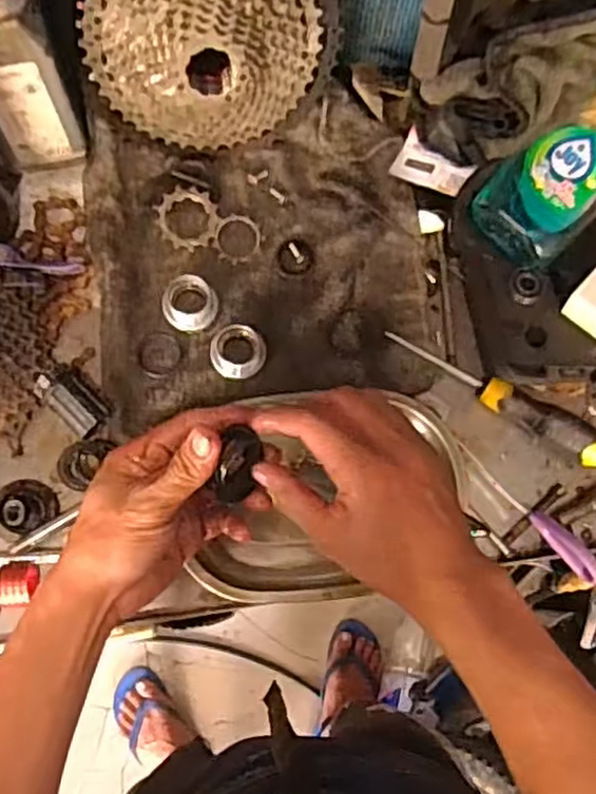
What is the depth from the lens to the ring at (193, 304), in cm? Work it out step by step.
Edges: (190, 274), (190, 334)
Real size across the view ≈ 4.8 cm
Apparent size = 334 − 274 = 60 px
Focal length ≈ 720 px
Depth = focal length × real size ÷ apparent size = 720 × 4.8 ÷ 60 = 57.6 cm
